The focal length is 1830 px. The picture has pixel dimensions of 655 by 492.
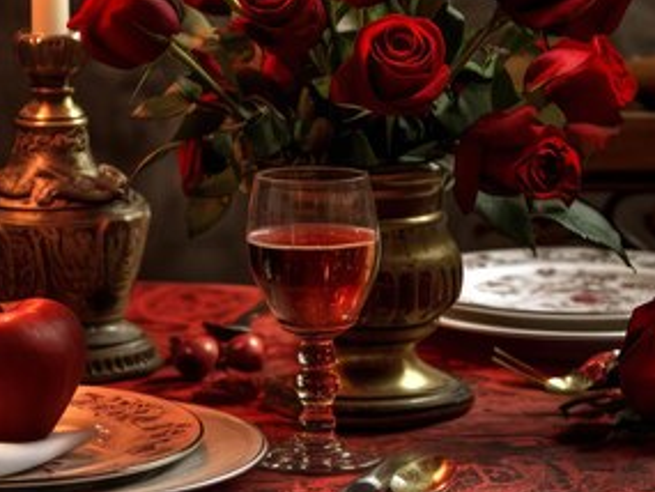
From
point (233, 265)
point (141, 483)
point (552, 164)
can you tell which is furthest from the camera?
point (233, 265)

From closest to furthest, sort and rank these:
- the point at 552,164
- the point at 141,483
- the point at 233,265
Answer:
the point at 141,483 → the point at 552,164 → the point at 233,265

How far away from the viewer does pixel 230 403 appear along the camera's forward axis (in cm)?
144

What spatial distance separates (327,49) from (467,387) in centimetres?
28

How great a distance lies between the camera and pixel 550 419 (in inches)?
54.1

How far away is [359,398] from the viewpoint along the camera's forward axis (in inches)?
53.6

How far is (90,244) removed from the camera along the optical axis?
147 centimetres

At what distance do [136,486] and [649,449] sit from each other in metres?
0.39

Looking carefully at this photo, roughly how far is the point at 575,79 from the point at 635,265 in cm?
48

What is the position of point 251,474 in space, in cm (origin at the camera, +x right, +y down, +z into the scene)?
(-5, 15, 122)

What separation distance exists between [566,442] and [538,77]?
0.88 feet

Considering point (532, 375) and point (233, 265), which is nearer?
point (532, 375)

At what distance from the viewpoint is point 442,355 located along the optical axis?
1.60m

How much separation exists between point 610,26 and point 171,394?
448 millimetres

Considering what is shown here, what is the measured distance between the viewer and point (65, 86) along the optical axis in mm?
1521

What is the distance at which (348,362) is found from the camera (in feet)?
4.51

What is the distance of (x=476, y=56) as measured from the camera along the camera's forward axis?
4.60 ft

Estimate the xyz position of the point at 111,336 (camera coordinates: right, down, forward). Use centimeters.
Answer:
(-18, 8, 152)

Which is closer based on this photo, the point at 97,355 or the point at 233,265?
the point at 97,355

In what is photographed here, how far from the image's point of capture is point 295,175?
1252mm

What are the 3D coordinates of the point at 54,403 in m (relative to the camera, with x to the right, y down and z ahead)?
(-0.17, 0.10, 1.15)

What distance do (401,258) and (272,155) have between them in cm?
12

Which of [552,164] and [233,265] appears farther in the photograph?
[233,265]
